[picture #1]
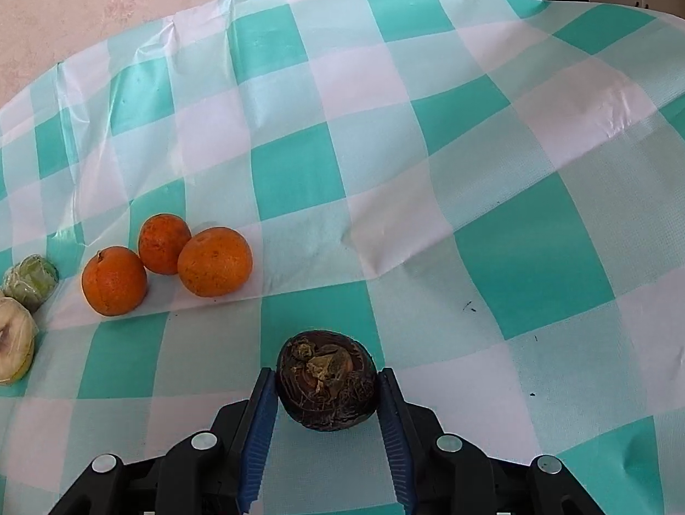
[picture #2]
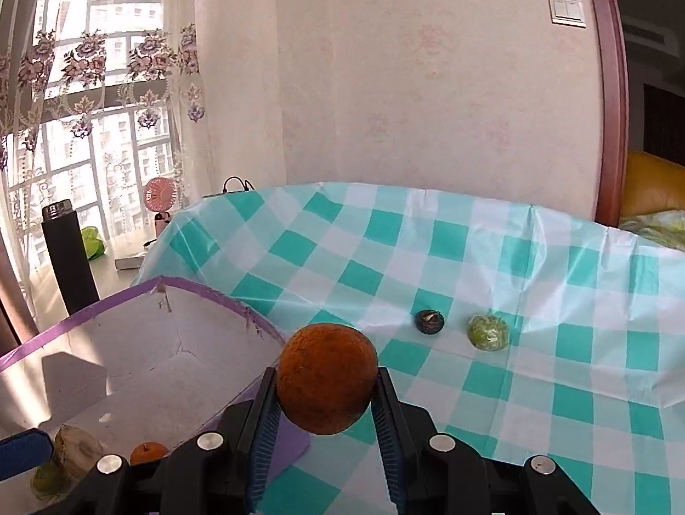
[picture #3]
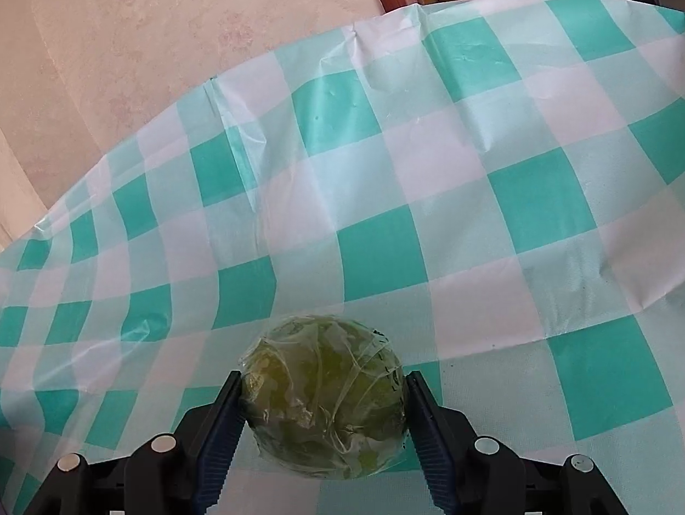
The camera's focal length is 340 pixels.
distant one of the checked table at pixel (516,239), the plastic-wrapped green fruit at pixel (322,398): the checked table
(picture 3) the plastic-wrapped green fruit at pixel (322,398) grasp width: 49 mm
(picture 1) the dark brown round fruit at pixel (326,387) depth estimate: 108 mm
